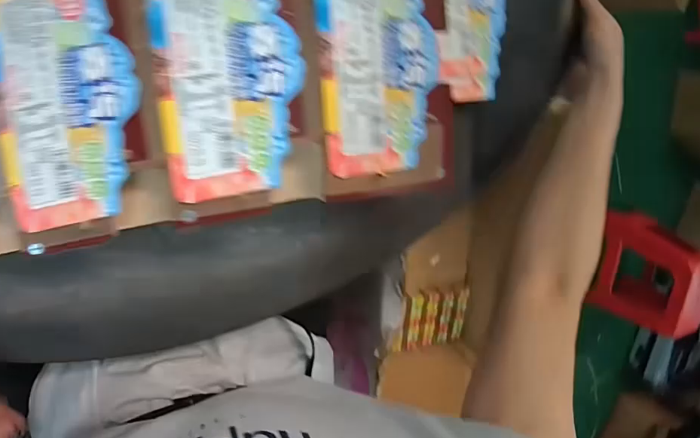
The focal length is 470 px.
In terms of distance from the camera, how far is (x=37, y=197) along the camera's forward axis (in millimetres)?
213

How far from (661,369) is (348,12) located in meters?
2.65

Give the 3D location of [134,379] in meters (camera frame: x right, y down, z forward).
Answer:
(-0.182, 0.136, 0.346)

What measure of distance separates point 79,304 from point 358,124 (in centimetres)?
23.6

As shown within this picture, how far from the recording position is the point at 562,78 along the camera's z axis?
1.376 ft

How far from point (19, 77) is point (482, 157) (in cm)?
36.0

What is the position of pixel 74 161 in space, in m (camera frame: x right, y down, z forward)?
(-0.147, -0.035, 0.218)

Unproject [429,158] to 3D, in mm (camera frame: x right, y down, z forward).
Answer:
(54, -41, 309)

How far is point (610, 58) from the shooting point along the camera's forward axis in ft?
1.27

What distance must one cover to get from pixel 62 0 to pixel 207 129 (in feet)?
0.37

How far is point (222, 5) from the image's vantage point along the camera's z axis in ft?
0.76

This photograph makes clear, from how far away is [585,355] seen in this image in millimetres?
1972

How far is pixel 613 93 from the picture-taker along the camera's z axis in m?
0.39

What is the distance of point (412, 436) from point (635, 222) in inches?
60.02

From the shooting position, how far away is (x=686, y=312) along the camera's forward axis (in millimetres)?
1297

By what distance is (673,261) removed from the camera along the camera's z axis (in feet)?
4.31

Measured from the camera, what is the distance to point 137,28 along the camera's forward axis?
21.5cm
